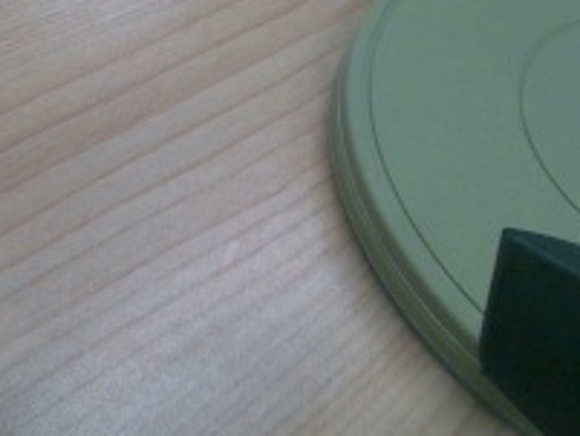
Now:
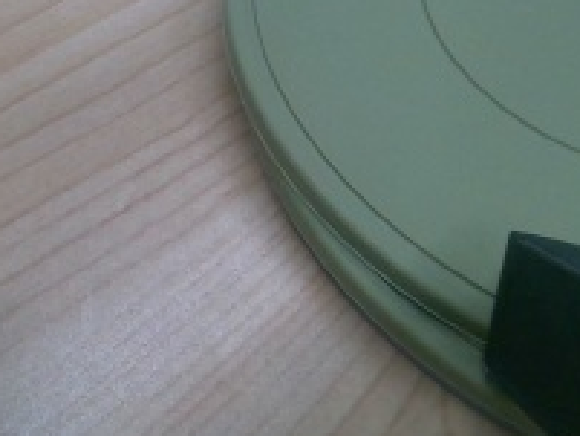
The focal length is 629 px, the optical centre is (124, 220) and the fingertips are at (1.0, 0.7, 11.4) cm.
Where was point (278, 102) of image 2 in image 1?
[377, 164]
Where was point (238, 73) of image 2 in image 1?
[345, 133]
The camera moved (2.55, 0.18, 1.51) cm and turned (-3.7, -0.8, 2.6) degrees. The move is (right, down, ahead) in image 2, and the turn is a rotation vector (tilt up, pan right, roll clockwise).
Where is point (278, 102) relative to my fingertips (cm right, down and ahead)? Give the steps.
Match in image 1: (377, 164)
Lens distortion: small
Without the rotation = (377, 164) rotated by (3.7, 0.8, -2.6) degrees = (386, 111)
Disparity in x = 386 - 278 = 108 px
Pixels from centre = 386 - 124 = 262 px
Depth = (focal length × move right - pixels from centre × move ahead) / disparity = (629 × 2.55 - 262 × 1.51) / 108 = (1603.95 - 395.62) / 108 = 1208.33 / 108 = 11.2 cm
Right of the camera = (x - centre x) × depth / focal length = (278 - 124) × 11.2 / 629 = 2.7 cm
Down from the camera = (y - centre y) × depth / focal length = (102 - 220) × 11.2 / 629 = -2.1 cm
From the fingertips = (right, down, depth) - fingertips = (2.7, -2.1, 11.2) - (1.0, 0.7, 11.4) = (1.7, -2.8, -0.2) cm
Would the fingertips close on that exact spot? no
